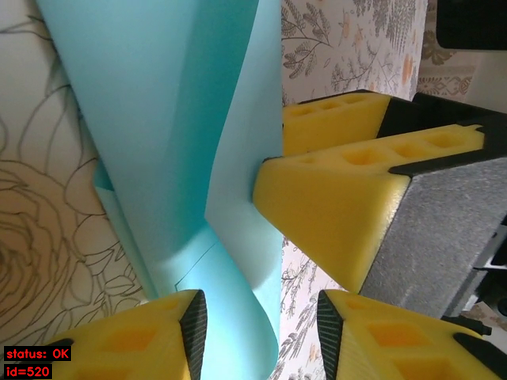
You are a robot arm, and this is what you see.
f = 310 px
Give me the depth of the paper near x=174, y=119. 8.7 cm.
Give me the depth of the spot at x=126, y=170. It's 8.0 cm away.
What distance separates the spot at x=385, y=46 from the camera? Depth: 29.9 cm.
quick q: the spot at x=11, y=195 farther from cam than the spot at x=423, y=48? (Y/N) N
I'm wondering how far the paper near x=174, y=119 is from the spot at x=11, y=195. It comes to 4.2 cm.
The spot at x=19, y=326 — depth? Close to 6.7 cm.
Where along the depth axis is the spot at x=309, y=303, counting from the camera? I'd estimate 23.4 cm.
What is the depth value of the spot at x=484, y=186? Roughly 7.5 cm from the viewpoint.
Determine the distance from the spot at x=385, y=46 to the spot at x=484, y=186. They're about 27.2 cm apart.
